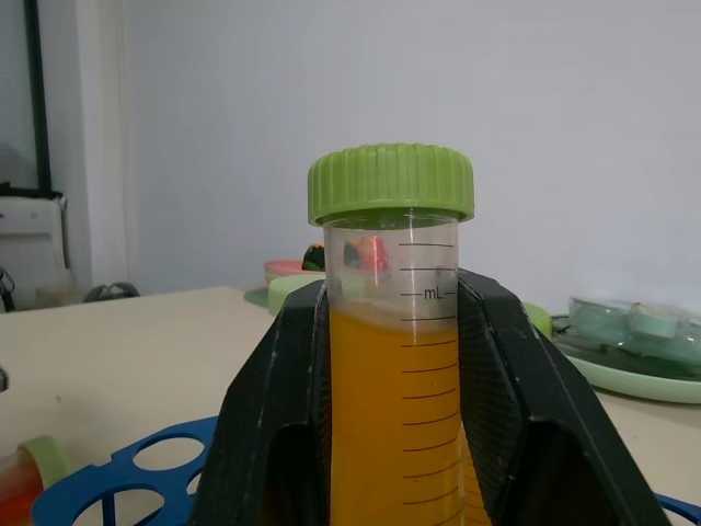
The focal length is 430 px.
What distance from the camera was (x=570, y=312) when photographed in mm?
417

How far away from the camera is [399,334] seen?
8.0cm

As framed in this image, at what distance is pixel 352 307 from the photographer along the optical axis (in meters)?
0.083

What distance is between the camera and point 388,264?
79 millimetres

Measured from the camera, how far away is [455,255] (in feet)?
0.282

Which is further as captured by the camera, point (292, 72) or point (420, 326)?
point (292, 72)

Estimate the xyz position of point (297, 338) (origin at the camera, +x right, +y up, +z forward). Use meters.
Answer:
(-0.008, -0.012, 0.069)

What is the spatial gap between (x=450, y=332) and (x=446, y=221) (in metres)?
0.021

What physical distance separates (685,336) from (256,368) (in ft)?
1.302

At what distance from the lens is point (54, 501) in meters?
0.129

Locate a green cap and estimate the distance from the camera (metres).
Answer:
(391, 184), 0.075 metres

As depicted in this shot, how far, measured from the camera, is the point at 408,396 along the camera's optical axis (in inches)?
3.15

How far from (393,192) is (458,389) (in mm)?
40

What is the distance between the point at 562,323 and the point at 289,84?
62.2cm

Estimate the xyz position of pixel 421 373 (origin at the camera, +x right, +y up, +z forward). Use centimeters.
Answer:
(1.4, -2.1, 8.0)

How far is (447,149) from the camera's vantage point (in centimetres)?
7.9

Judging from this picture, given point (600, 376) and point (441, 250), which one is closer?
point (441, 250)

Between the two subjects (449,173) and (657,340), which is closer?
(449,173)
